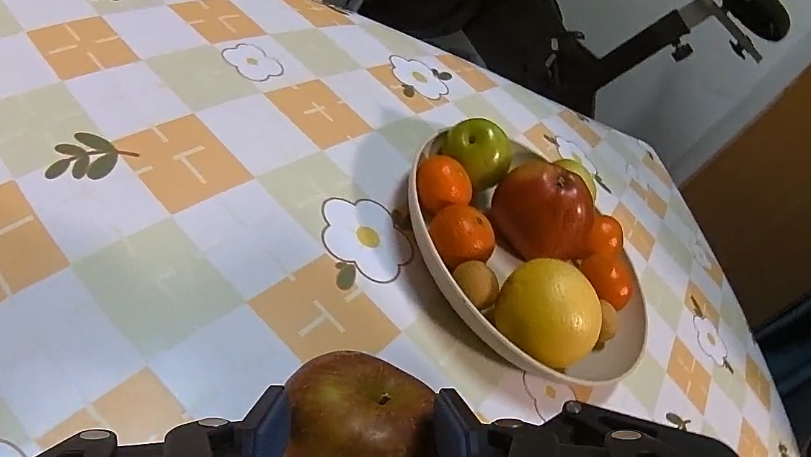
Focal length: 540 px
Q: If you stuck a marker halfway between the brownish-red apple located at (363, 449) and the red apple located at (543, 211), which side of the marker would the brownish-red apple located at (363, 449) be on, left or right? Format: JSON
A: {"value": "left"}
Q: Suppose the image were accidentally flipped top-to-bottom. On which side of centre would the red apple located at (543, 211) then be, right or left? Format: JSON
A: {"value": "right"}
